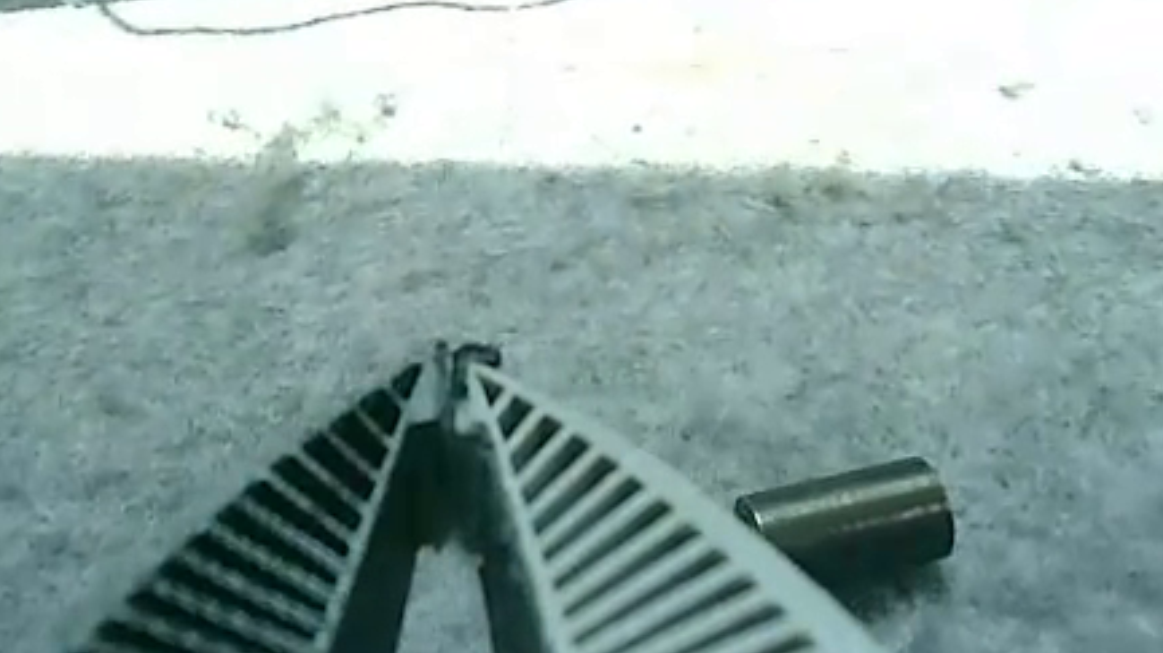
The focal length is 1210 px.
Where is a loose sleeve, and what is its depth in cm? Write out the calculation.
Pixel: (847, 511)
Edges: (835, 473), (858, 578)
Apparent size = sqrt((858 - 835)^2 + (578 - 473)^2) = 107 px
Real size ≈ 1.8 cm
Distance from the camera = focal length * real size / apparent size = 1210 * 1.8 / 107 = 20.4 cm
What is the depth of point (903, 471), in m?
0.216
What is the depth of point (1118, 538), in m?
0.220
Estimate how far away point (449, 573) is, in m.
0.221
